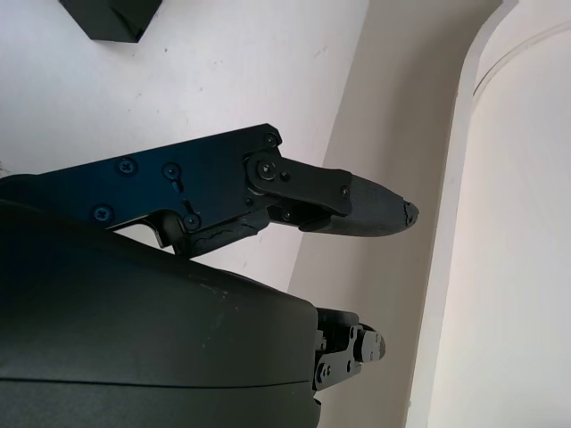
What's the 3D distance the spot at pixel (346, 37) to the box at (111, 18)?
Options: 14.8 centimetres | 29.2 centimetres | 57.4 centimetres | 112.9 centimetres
57.4 centimetres

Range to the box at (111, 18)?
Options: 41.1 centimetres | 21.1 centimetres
21.1 centimetres

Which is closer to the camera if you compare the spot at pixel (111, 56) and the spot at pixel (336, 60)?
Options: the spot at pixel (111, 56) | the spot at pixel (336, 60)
the spot at pixel (111, 56)

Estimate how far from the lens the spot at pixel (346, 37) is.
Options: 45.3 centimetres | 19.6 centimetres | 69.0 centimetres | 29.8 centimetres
69.0 centimetres

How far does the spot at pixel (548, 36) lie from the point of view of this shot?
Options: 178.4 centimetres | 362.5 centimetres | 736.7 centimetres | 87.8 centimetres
87.8 centimetres

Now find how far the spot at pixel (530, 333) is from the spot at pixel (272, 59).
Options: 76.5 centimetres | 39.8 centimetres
76.5 centimetres

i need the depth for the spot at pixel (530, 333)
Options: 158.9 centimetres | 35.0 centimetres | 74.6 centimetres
74.6 centimetres

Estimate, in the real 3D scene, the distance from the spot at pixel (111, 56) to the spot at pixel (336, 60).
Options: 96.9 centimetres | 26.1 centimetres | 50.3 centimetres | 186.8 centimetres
50.3 centimetres

